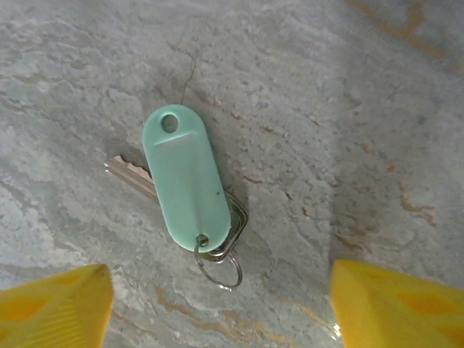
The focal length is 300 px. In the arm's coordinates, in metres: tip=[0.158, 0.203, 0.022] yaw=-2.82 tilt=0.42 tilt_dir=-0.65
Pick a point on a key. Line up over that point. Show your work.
Key: at (188, 180)
Going straight down, the gripper lands at: (228, 264)
Error right in the image ≈ -0.011 m
Error up in the image ≈ 0.029 m
Image right, in the arm's axes = (cos(yaw), sin(yaw)) = (cos(-2.82), sin(-2.82)) = (-0.949, -0.316)
Image up, in the arm's axes = (-sin(yaw), cos(yaw)) = (0.316, -0.949)
Move = error right * image right + error up * image up = -0.011 * (-0.949, -0.316) + 0.029 * (0.316, -0.949) = (0.020, -0.024) m
Target = tip + move = (0.158, 0.203) + (0.020, -0.024) = (0.178, 0.179) m
Length of the move = sqrt(0.020^2 + (-0.024)^2) = 0.031 m
Already lined up (within 0.02 m)? 0.031 >= 0.02, so no
